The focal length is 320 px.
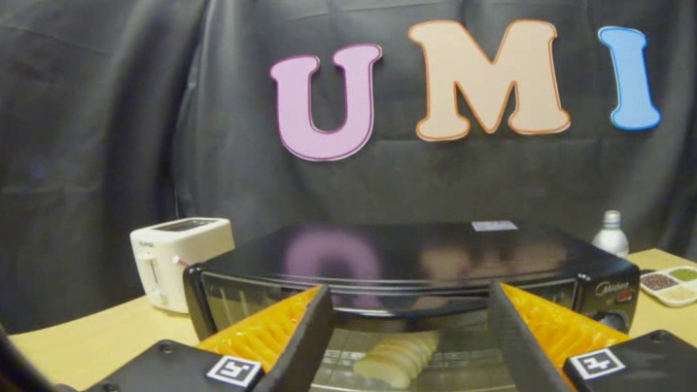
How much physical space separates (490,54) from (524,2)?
0.658 ft

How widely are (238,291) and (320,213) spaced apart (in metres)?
0.539

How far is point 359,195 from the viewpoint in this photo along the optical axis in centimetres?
70.9

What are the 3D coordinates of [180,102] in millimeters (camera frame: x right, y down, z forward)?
(-534, -301, 844)

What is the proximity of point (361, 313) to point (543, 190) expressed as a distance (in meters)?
0.577

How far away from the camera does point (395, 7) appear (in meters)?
0.628

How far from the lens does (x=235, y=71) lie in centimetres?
80.2

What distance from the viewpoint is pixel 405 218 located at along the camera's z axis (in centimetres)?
68.1

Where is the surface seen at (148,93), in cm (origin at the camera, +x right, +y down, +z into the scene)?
(-59.8, -30.2, 73.8)

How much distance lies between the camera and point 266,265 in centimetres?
24.6

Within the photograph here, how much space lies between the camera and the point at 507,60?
0.556 metres

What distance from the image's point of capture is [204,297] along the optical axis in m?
0.219

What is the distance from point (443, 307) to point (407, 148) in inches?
20.84

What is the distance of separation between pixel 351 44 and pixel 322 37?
0.090 metres

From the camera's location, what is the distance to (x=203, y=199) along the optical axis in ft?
2.831

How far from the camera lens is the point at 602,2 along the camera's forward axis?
17.64 inches

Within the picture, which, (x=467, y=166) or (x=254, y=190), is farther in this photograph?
(x=254, y=190)

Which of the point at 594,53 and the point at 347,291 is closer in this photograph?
the point at 347,291

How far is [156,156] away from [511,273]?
0.915 metres

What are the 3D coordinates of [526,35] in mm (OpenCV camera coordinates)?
(377, -404, 533)

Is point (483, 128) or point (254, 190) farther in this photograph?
point (254, 190)
